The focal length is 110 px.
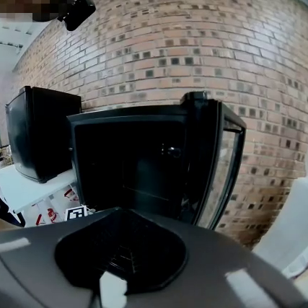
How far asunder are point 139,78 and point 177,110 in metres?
0.460

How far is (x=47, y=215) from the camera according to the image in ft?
0.971

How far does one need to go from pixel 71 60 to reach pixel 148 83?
2.237 feet

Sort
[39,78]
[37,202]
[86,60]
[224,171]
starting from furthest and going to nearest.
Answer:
[39,78] > [86,60] > [224,171] > [37,202]

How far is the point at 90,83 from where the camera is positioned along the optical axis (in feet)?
1.835

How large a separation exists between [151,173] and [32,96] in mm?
672

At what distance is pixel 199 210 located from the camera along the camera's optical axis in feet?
0.601

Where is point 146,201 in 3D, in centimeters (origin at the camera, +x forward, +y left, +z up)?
(61.0, 3.4, -27.8)

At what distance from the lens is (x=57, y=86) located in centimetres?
60.0

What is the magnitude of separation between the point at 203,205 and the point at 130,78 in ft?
2.097

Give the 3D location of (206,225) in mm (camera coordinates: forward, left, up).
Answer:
(538, -305, -384)

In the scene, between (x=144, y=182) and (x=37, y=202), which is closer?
(x=37, y=202)

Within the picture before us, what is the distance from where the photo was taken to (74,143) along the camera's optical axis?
27.4 cm

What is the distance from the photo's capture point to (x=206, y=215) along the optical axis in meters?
0.553

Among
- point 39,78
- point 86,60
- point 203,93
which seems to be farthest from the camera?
point 39,78

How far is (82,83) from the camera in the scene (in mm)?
568

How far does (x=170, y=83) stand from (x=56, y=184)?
74.6 centimetres

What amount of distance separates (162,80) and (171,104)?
40.7cm

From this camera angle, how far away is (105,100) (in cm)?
57.4

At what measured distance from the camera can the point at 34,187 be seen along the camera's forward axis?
0.989 feet

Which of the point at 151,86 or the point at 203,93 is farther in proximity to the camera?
the point at 151,86

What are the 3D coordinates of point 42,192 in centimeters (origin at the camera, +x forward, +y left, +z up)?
(28.9, 45.8, -16.9)

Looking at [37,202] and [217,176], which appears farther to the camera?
[217,176]
